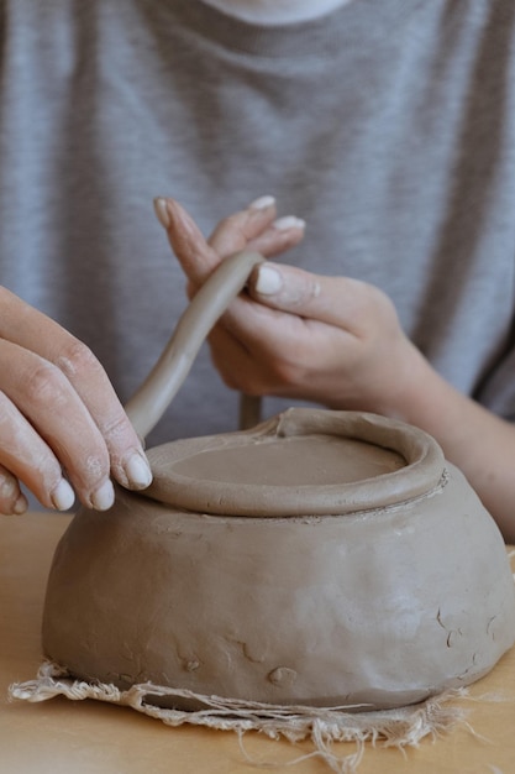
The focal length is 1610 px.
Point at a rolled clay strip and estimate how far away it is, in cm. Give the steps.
Location: (189, 341)
Edges: (135, 428), (246, 252)
Size in pixels = √((246 - 135)² + (428 - 252)²) = 208 px
Real size ≈ 9.5 cm
Depth = focal length · real size / size in pixels = 1610 · 9.5 / 208 = 73.5 cm
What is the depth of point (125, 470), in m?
0.647
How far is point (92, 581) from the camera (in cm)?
66.2
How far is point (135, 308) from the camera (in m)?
1.049
